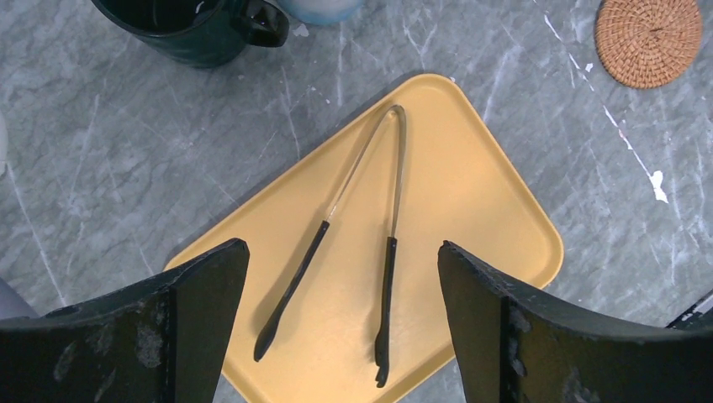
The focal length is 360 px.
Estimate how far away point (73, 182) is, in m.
0.297
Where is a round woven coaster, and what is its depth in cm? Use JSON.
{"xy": [649, 29], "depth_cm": 32.4}
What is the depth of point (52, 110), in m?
0.291
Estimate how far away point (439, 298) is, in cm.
33.2
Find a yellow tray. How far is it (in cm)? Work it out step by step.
Pixel: (468, 203)
Edge pixels: (224, 375), (508, 159)
Size in pixels = sqrt((508 - 224)^2 + (375 - 159)^2) = 357 px
Real size ≈ 31.0 cm
Distance = focal length * real size / size in pixels = 360 * 31.0 / 357 = 31.3 cm
